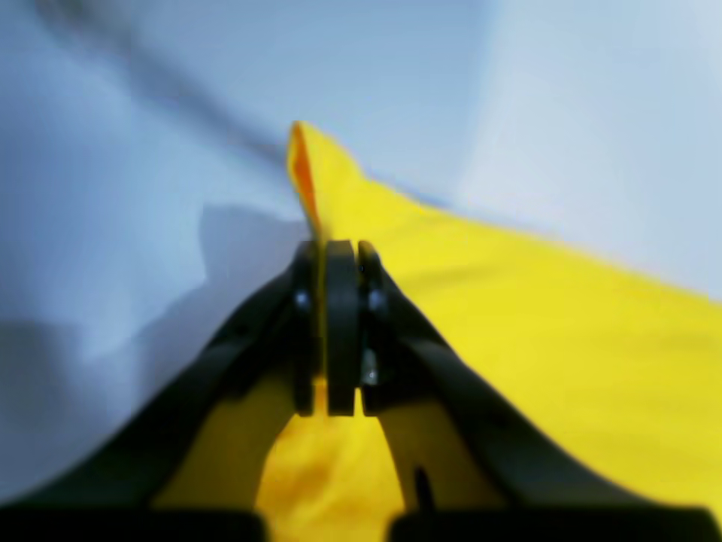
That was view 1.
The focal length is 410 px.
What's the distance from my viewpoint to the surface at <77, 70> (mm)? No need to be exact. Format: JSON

{"result_mm": 178}

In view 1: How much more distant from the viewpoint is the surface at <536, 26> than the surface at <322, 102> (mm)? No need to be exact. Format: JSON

{"result_mm": 41}

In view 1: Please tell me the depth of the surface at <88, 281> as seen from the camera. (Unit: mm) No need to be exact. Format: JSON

{"result_mm": 161}

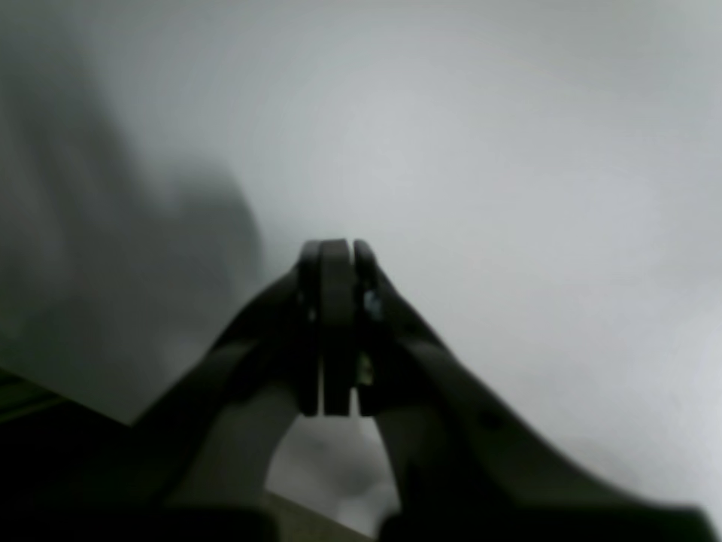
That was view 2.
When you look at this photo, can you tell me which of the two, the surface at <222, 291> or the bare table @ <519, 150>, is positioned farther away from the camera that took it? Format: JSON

{"result": "surface at <222, 291>"}

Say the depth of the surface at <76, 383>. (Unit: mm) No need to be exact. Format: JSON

{"result_mm": 233}

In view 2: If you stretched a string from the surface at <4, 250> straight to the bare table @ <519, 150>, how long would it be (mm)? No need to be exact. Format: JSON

{"result_mm": 317}

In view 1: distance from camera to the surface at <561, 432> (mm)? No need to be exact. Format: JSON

{"result_mm": 185}

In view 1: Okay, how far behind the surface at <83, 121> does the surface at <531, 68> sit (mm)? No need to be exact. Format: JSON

{"result_mm": 59}

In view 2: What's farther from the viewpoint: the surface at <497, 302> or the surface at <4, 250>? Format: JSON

{"result": "surface at <4, 250>"}

